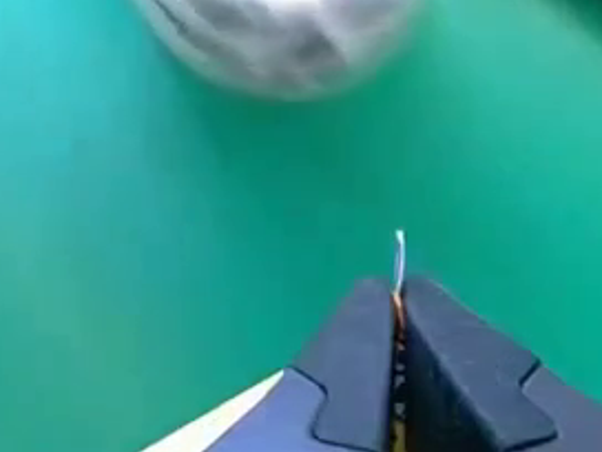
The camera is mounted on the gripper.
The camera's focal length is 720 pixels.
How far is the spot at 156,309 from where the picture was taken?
9.2 in.

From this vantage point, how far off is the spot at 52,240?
9.5 in.

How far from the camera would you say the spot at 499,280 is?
9.3 in.

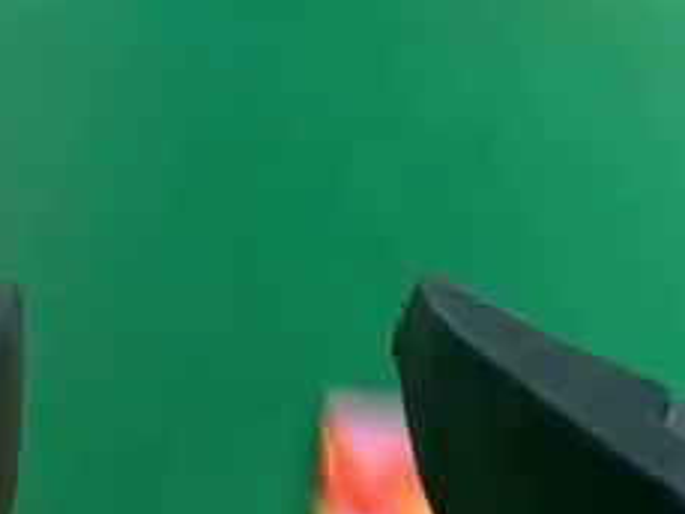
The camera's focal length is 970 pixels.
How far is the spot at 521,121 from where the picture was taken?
10.8 in.

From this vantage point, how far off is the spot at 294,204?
10.1 in.

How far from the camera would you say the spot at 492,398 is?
3.4 in.

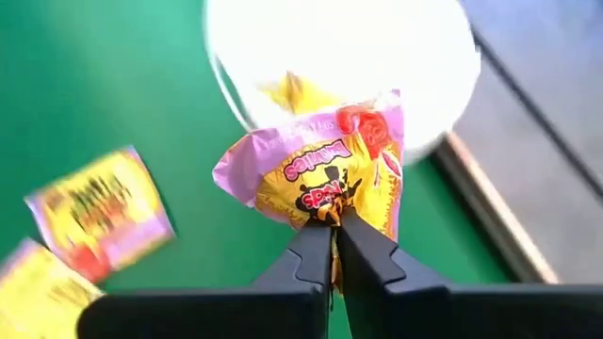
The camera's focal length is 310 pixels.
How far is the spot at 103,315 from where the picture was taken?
1.4 in.

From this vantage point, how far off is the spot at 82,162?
9.0 in.

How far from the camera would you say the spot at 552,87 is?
62.1 in.

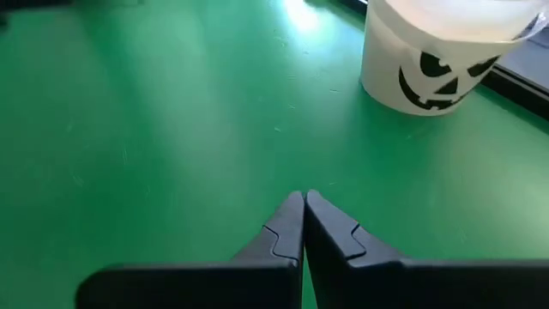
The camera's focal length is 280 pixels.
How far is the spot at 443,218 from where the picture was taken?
8.0 in.

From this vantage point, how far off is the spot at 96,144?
9.7 in.

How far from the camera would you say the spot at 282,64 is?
13.1 in.

